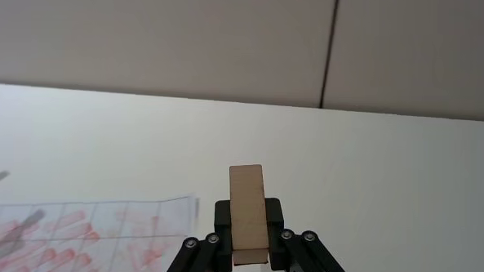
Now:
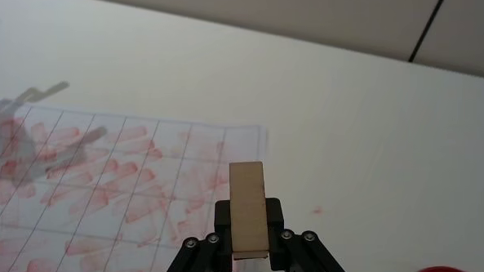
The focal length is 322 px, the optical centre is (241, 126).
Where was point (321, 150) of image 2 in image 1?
hidden
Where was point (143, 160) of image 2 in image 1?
[80, 245]
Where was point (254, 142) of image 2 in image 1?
[186, 212]
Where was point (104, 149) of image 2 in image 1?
[42, 239]
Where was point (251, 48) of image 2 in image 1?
[184, 121]
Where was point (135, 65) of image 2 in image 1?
[74, 151]
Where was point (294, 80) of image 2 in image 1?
[223, 147]
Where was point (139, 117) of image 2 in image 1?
[77, 202]
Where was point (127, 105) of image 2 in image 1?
[66, 192]
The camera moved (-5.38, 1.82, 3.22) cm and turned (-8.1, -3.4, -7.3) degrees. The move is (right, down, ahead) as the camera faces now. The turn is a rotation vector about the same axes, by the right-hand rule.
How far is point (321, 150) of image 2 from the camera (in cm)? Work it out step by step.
In image 1: hidden, so can't triangulate
Depth ≈ 28.8 cm
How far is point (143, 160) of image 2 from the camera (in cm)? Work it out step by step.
In image 1: (80, 245)
Lens distortion: small
Corrected for the turn = (80, 245) rotated by (8.1, 3.4, 7.3) degrees = (98, 175)
Parallax in x = 98 − 143 = -45 px
Pixels from centre = 98 − 241 = -143 px
Depth = (focal length × move right − pixels from centre × move ahead) / parallax = (322 × (-5.38) − (-143) × 3.22) / (-45) = (-1732.36 − (-460.46)) / (-45) = -1271.9 / (-45) = 28.3 cm
